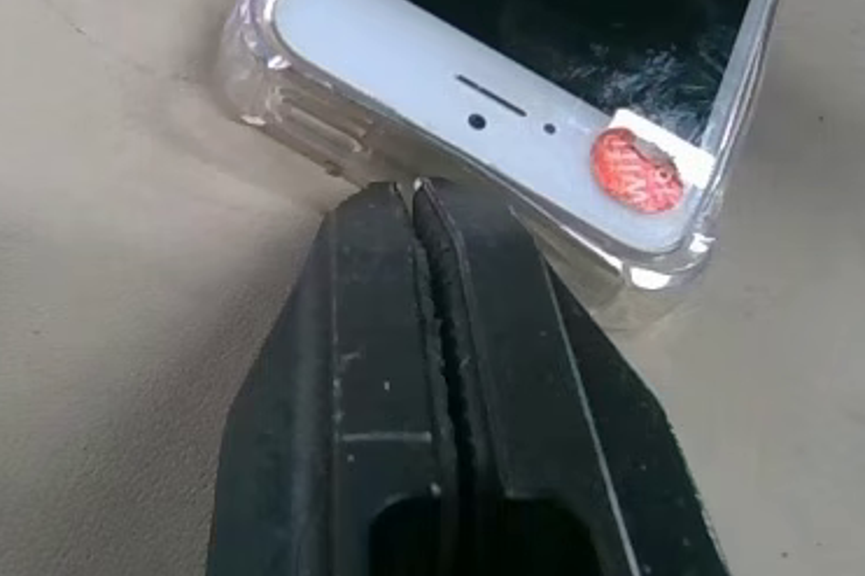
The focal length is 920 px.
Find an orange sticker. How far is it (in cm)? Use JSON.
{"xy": [637, 173], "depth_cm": 10.8}
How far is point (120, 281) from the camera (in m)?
0.09
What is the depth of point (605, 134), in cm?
11.0
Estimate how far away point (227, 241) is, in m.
0.10
